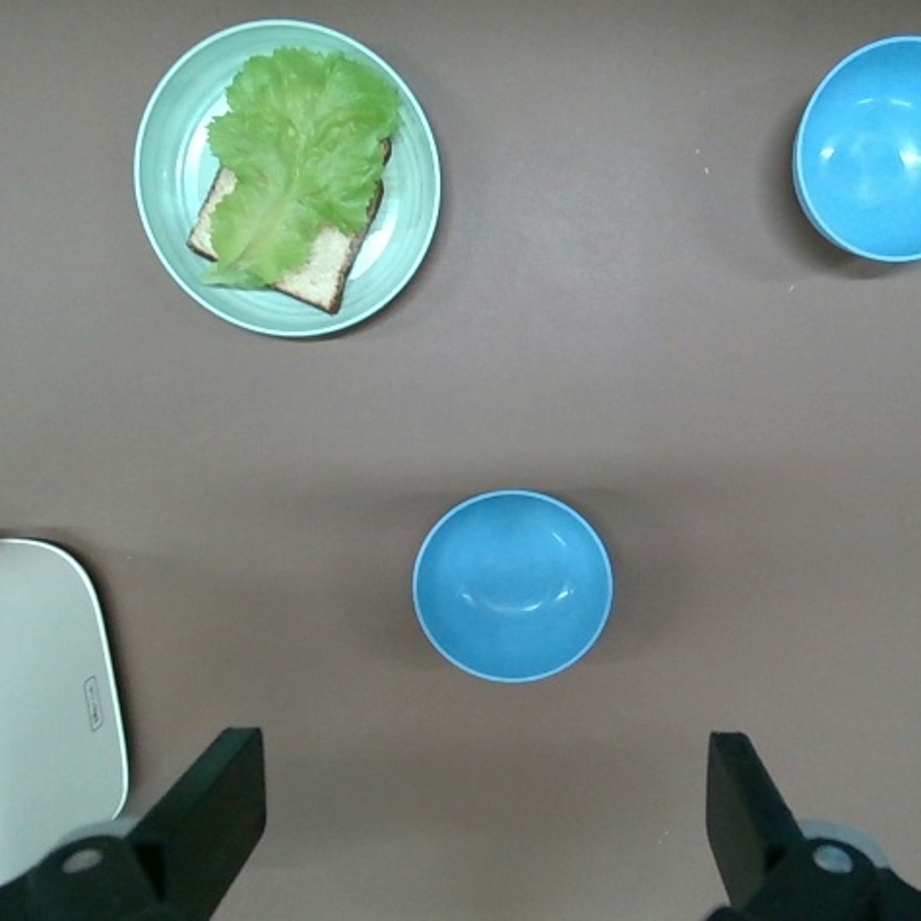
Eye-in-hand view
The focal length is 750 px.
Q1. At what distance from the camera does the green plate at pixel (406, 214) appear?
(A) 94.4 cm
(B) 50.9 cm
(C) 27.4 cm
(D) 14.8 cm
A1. (B)

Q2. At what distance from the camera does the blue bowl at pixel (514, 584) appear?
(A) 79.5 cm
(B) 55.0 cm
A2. (B)

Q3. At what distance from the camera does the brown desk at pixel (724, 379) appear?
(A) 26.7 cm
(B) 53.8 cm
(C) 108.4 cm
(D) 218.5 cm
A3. (B)

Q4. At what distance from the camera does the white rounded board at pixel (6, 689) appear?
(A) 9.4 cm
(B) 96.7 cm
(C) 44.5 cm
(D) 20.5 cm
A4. (C)

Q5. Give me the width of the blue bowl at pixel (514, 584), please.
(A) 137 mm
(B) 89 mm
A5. (A)

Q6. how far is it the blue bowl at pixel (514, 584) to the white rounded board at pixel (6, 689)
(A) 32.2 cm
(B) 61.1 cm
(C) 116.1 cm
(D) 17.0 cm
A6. (A)

